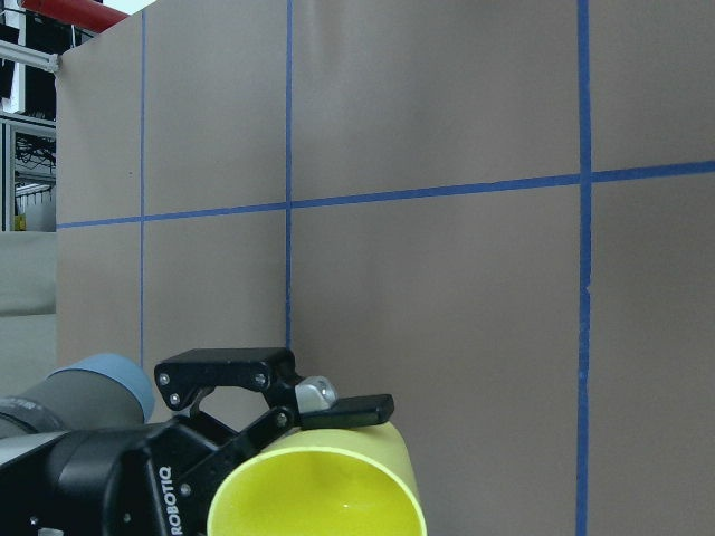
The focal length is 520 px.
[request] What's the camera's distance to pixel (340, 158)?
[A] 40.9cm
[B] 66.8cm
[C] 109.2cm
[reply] [B]
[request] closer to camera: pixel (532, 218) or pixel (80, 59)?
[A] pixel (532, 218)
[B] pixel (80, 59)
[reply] [A]
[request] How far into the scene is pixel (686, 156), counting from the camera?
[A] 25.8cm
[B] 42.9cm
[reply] [B]
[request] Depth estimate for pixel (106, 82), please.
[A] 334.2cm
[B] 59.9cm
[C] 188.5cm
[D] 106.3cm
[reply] [D]
